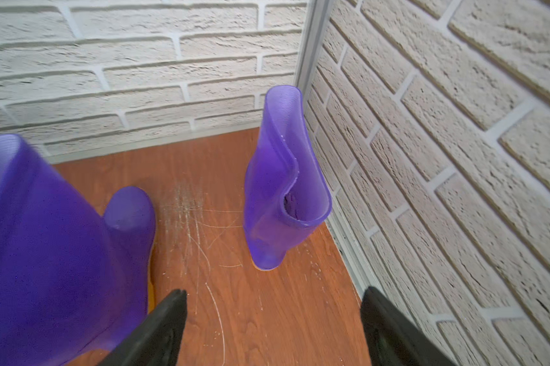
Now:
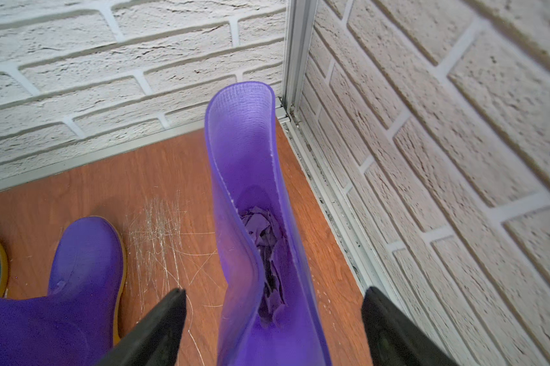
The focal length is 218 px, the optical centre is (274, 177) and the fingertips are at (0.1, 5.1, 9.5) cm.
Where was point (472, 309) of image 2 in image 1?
[423, 264]
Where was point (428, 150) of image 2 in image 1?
[392, 149]
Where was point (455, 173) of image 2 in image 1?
[407, 162]
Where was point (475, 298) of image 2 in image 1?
[424, 254]
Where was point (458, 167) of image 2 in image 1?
[409, 158]
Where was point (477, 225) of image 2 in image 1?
[421, 196]
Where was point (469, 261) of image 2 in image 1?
[419, 226]
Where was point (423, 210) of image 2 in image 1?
[390, 194]
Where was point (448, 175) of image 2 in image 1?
[404, 164]
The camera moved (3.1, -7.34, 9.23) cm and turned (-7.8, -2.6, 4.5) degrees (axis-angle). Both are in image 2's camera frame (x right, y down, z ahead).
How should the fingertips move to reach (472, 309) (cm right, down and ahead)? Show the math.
Match in image 1: (423, 264)
Lens distortion: small
Corrected for the turn = (423, 264) rotated by (7.8, 2.6, -4.5) degrees = (437, 221)
Shift in y = 221 − 309 = -88 px
Pixels from centre = 221 − 177 = 44 px
Depth = (focal length × move down − pixels from centre × move ahead) / shift = (218 × (-7.34) − 44 × 9.23) / (-88) = (-1600.12 − 406.12) / (-88) = -2006.24 / (-88) = 22.8 cm
Right of the camera ≈ 20.8 cm
Down from the camera ≈ 13.0 cm
From the fingertips = (right, down, depth) − fingertips = (20.8, 13.0, 22.8) − (0.1, 5.1, 9.5) = (20.7, 7.9, 13.3) cm
Is that point where the fingertips would close? no
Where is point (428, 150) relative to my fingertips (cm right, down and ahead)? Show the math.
Match in image 1: (392, 149)
Lens distortion: small
Corrected for the turn = (392, 149) rotated by (7.8, 2.6, -4.5) degrees = (405, 107)
Shift in y = 107 − 150 = -43 px
Pixels from centre = 107 − 177 = -70 px
Depth = (focal length × move down − pixels from centre × move ahead) / shift = (218 × (-7.34) − (-70) × 9.23) / (-43) = (-1600.12 − (-646.1)) / (-43) = -954.02 / (-43) = 22.2 cm
Right of the camera ≈ 15.8 cm
Down from the camera ≈ -2.5 cm
From the fingertips = (right, down, depth) − fingertips = (15.8, -2.5, 22.2) − (0.1, 5.1, 9.5) = (15.7, -7.6, 12.7) cm
Is that point where the fingertips would close? no
